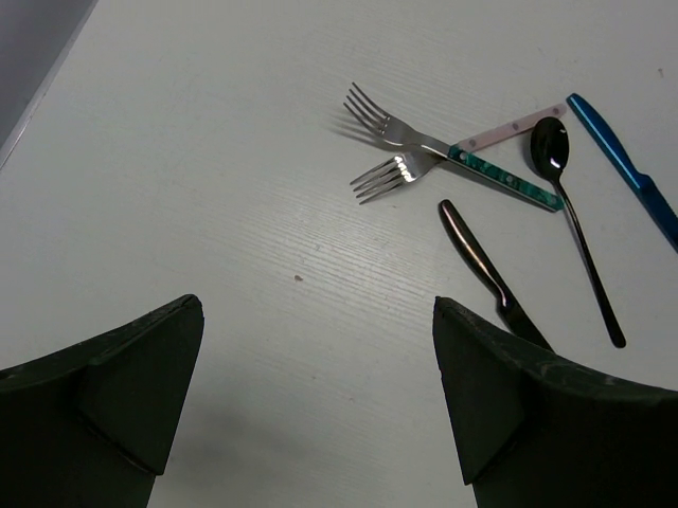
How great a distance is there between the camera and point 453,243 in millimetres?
355

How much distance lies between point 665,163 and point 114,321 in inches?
19.94

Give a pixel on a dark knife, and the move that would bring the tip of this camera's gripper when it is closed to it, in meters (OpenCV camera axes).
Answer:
[482,270], offset (0.133, -0.006, 0.201)

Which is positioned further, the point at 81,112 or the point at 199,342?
the point at 81,112

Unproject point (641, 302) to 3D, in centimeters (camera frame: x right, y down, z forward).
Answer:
(27.5, 3.9, 36.5)

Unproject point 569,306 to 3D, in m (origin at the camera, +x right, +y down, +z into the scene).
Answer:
(0.207, 0.042, 0.357)

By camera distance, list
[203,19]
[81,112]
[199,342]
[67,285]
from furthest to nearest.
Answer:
[203,19] > [81,112] > [67,285] > [199,342]

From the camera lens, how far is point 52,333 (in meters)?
0.31

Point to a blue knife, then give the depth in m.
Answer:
[624, 170], 0.379 m

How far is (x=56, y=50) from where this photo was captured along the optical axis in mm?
347

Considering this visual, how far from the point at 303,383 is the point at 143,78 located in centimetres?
28.6

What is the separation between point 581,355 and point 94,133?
44.7 centimetres

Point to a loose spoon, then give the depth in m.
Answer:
[549, 146], 0.357 m

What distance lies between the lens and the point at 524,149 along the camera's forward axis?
0.38m

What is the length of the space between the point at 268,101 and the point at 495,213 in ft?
0.72

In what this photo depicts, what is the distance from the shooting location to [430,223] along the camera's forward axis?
0.35m

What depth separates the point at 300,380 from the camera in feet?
1.07

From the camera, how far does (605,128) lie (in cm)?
38.2

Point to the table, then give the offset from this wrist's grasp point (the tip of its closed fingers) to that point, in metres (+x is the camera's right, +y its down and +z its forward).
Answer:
(211,158), offset (-0.094, -0.100, 0.195)

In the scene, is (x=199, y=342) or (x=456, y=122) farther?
(x=456, y=122)

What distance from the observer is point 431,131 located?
368 millimetres
